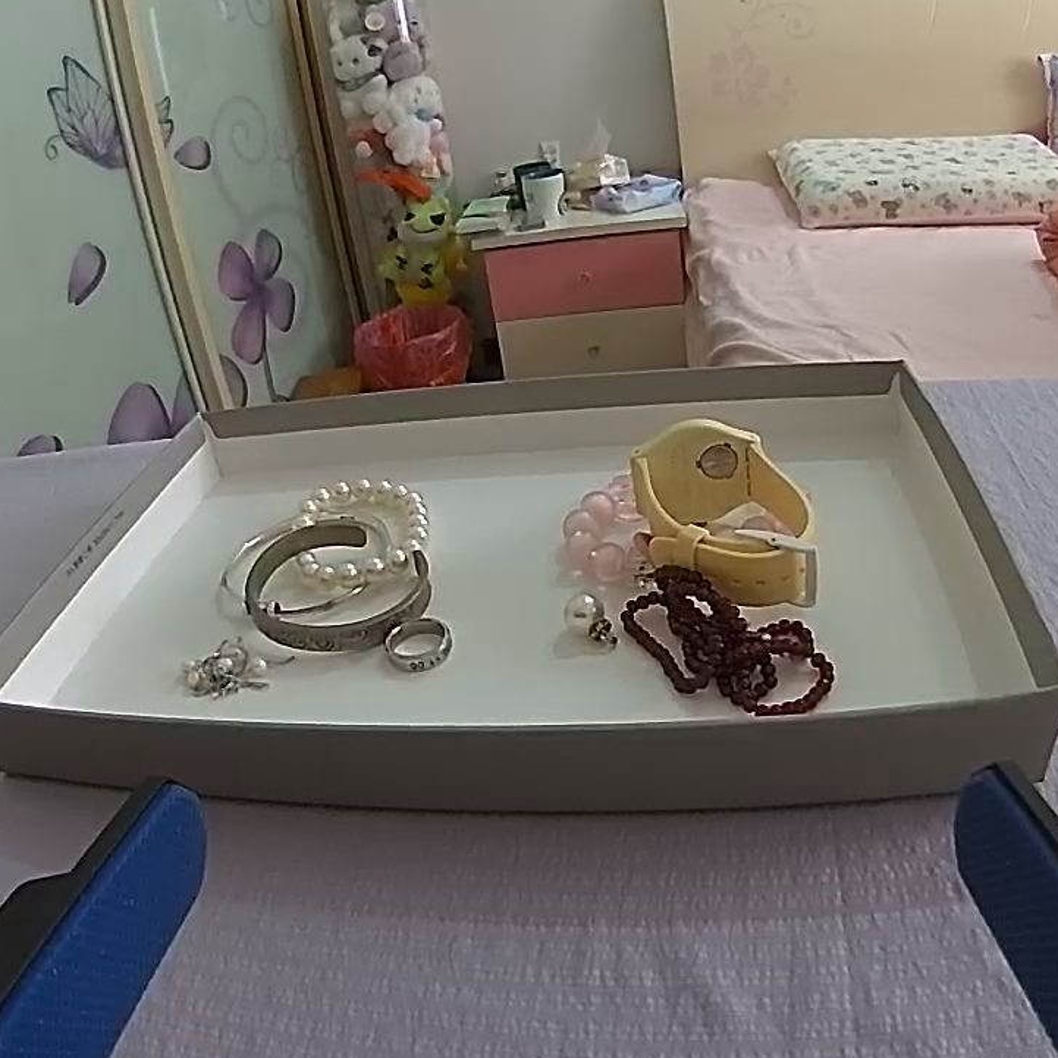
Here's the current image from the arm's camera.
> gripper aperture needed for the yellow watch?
56 millimeters
